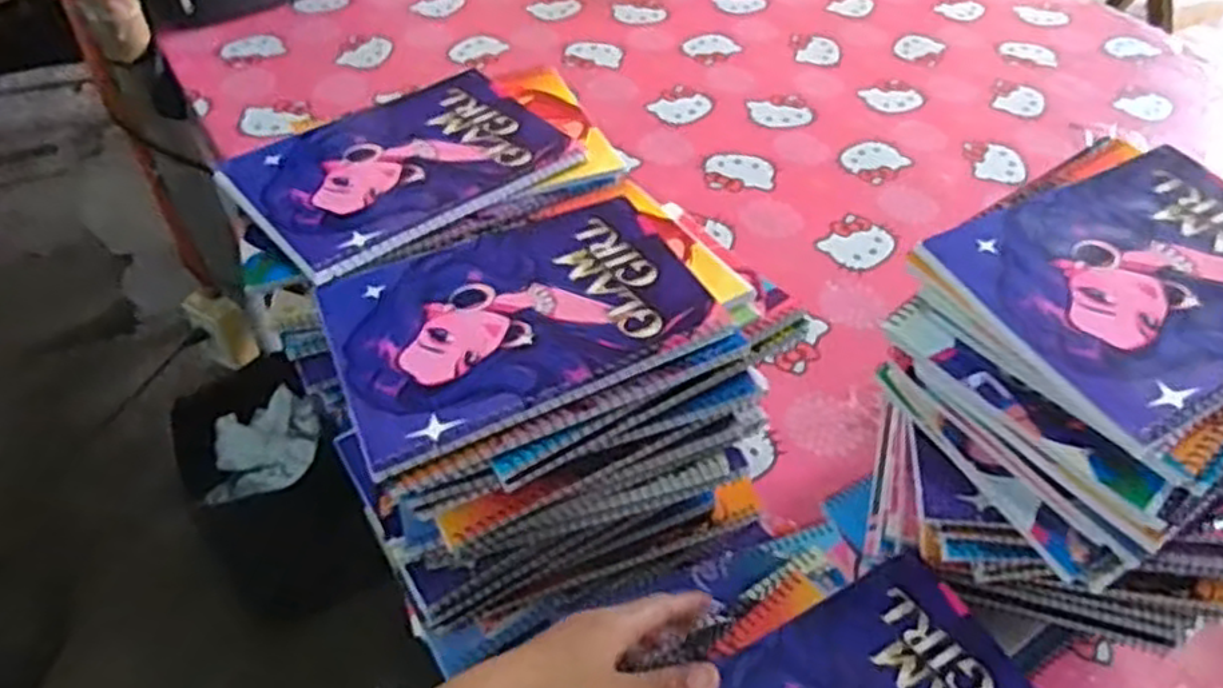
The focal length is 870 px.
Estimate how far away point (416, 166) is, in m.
0.574
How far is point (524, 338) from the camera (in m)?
0.478
